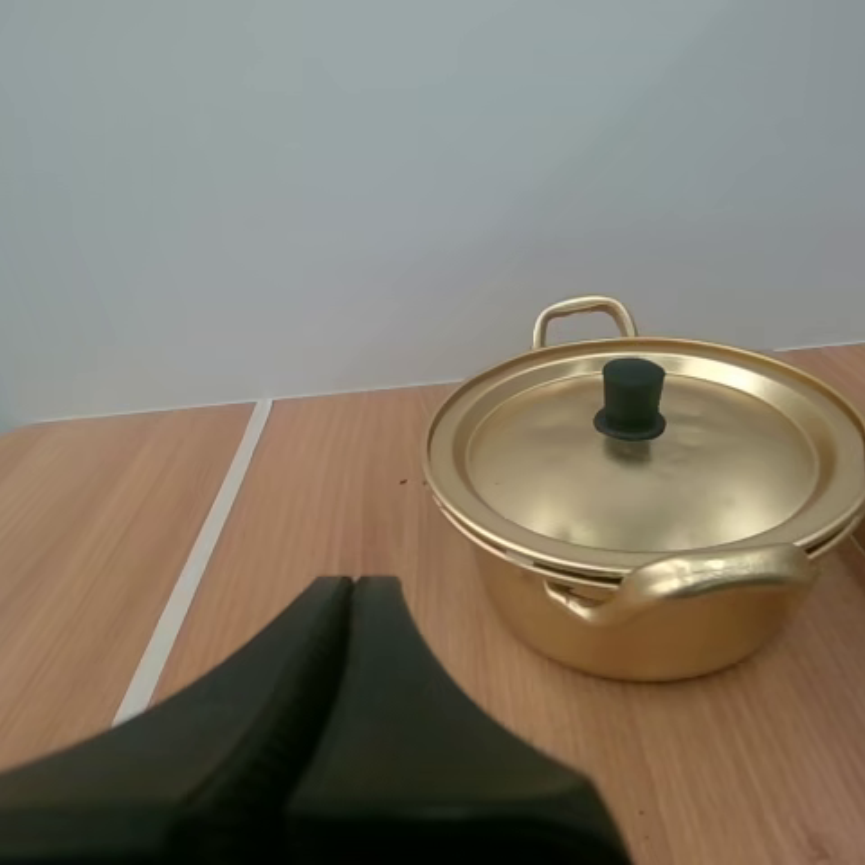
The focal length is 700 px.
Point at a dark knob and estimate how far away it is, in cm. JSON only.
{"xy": [628, 415], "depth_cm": 26.7}
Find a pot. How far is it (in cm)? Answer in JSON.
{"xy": [647, 491], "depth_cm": 24.6}
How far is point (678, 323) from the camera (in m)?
0.474
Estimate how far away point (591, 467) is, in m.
0.261
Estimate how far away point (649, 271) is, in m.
0.455
